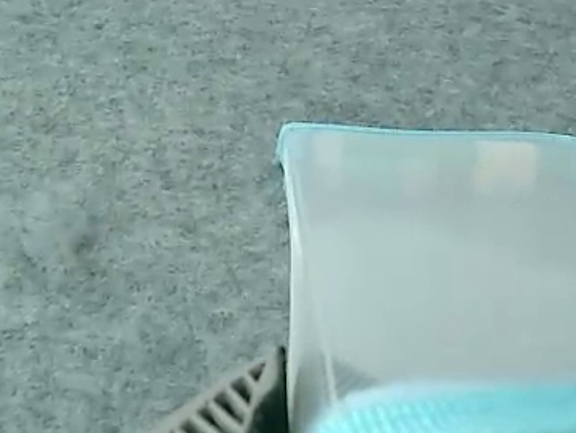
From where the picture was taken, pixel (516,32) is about 33.3 cm away.
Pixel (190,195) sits 28.7 cm from the camera.
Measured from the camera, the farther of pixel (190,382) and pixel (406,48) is pixel (406,48).
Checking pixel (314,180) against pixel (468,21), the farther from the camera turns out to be pixel (468,21).
